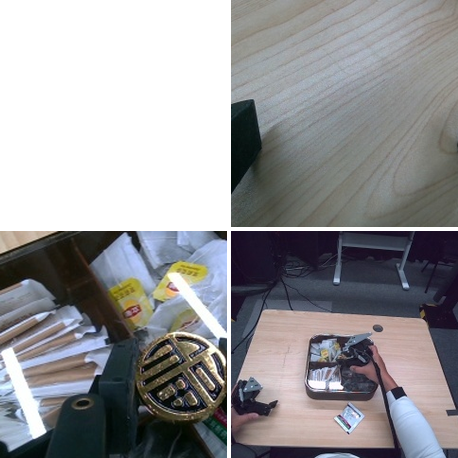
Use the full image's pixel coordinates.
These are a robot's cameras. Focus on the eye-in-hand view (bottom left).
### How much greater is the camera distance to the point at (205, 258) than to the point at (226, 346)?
about 7.3 centimetres

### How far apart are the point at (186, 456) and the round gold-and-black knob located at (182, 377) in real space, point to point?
about 4.4 centimetres

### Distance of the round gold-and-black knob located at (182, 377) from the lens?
about 7.8 centimetres

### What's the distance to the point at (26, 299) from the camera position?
about 17.1 centimetres

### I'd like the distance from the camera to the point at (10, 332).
about 16.6 centimetres

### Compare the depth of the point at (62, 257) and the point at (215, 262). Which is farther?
the point at (62, 257)

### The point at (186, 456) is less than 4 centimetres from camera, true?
no

